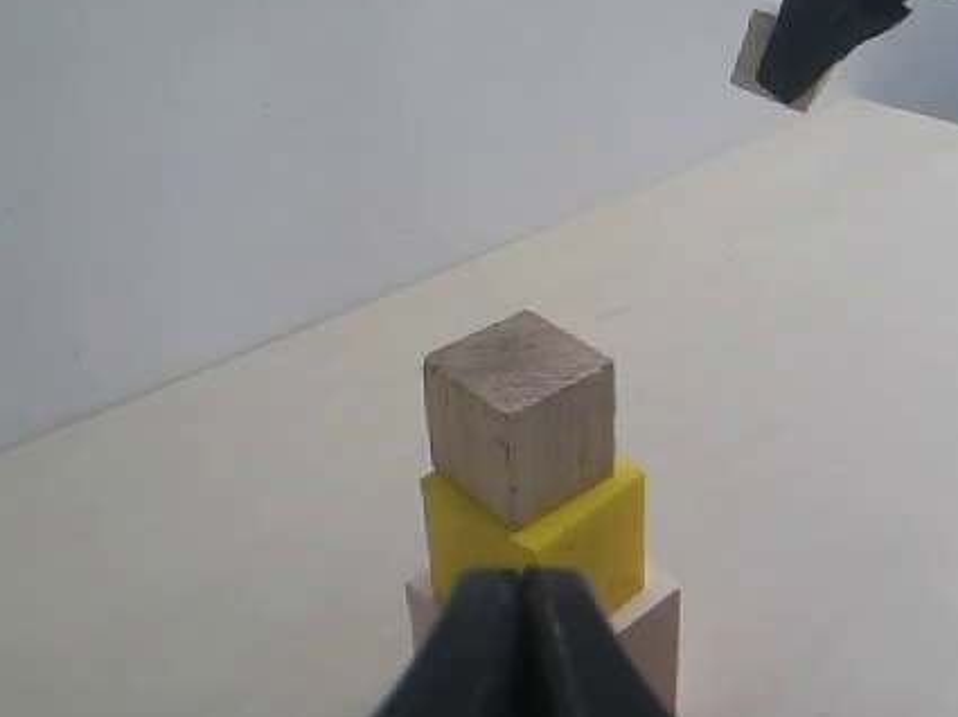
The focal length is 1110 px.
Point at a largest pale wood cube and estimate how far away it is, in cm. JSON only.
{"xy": [519, 393], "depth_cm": 36.7}
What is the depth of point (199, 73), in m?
0.672
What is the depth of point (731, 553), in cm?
57.0
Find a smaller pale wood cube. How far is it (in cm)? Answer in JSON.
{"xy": [650, 621], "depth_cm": 43.7}
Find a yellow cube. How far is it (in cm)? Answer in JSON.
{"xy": [591, 535], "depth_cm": 39.7}
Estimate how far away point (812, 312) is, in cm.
77.1
